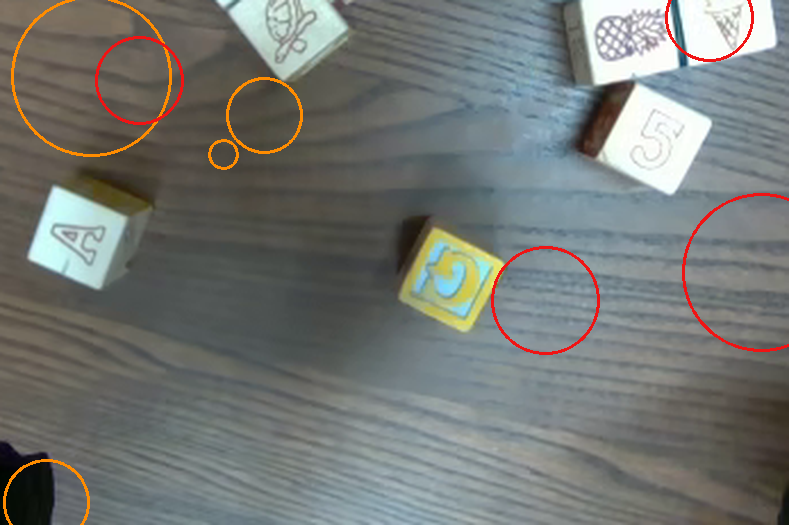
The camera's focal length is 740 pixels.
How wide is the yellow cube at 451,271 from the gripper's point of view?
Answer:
About 0.030 m
